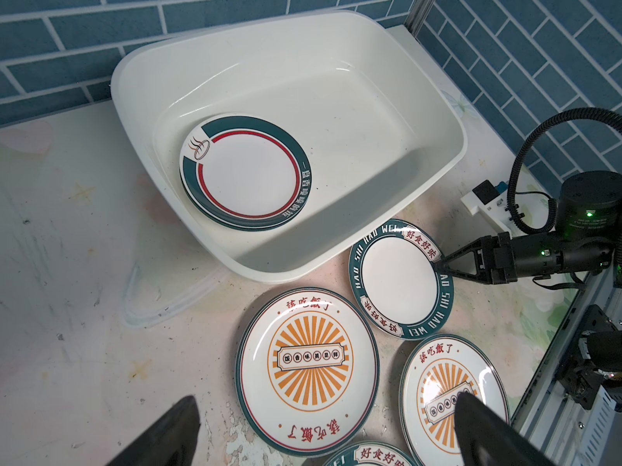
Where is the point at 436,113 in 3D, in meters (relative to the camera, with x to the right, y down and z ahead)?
(0.224, -0.197, 0.461)

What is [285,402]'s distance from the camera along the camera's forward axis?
0.30m

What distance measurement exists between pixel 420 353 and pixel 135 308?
36.9cm

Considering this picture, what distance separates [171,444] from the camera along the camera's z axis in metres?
0.07

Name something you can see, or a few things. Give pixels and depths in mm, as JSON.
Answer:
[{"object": "ringed plate", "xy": [245, 169], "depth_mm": 384}]

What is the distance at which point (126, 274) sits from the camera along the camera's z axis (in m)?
0.32

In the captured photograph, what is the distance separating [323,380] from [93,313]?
271mm

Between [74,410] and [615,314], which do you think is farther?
[615,314]

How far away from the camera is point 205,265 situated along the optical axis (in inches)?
13.53

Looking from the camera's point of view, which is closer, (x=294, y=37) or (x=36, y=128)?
(x=36, y=128)

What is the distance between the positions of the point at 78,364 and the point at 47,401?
3.6 cm

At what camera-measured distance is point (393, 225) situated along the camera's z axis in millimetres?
420

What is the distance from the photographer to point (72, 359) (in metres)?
0.28

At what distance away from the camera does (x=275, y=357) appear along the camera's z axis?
0.32 metres

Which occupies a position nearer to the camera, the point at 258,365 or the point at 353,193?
the point at 258,365

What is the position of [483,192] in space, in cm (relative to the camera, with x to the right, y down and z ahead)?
(26.3, -5.6, 38.3)

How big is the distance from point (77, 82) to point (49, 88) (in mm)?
31

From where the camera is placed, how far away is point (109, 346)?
0.954 ft
